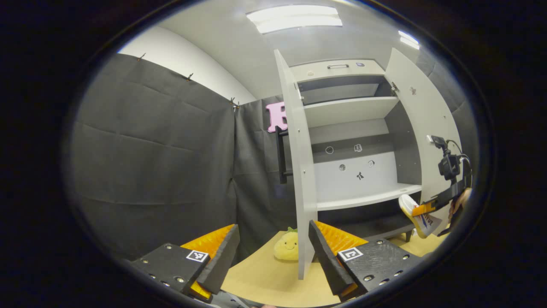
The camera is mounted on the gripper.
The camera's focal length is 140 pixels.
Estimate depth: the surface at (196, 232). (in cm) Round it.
72 cm from the camera.
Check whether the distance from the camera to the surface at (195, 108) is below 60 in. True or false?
true
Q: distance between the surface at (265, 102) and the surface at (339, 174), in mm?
903 mm
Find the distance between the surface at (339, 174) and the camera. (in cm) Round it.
It's roughly 70 cm from the lens.
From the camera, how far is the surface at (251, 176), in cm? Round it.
102 cm or so.
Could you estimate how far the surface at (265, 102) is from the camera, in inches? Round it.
Looks like 45 in.
